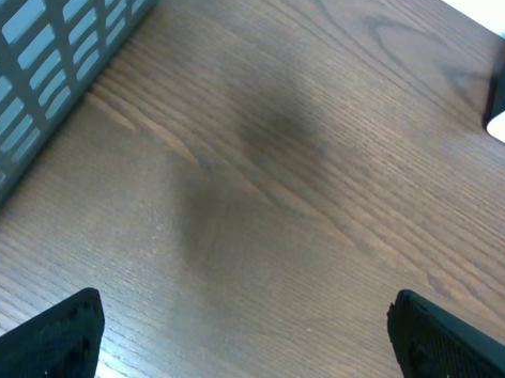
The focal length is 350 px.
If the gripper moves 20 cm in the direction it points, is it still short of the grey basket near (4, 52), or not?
No.
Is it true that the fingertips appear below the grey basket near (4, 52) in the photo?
Yes.
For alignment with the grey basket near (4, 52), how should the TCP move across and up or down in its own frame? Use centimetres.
10.8 cm to the left / 5.8 cm up.
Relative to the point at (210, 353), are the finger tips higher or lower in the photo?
Higher.
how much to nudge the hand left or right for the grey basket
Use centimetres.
10.8 cm to the left.
